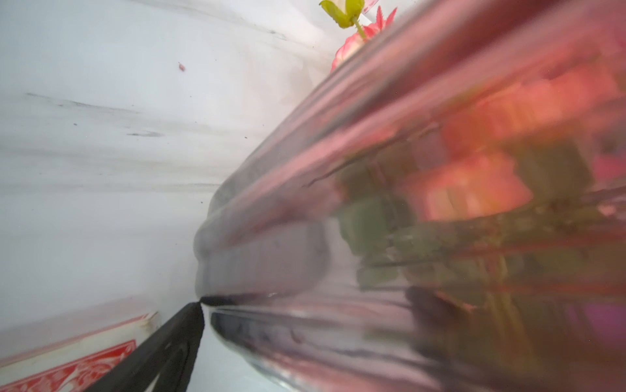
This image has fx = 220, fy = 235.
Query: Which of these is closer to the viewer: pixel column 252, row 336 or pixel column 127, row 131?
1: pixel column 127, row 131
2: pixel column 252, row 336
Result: 2
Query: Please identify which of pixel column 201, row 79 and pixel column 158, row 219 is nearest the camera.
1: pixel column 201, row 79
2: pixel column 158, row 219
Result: 2
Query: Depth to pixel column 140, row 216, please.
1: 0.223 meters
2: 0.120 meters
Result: 2
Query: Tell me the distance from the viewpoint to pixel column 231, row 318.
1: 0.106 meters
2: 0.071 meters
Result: 1
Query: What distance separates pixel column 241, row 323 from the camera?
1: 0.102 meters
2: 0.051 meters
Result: 1
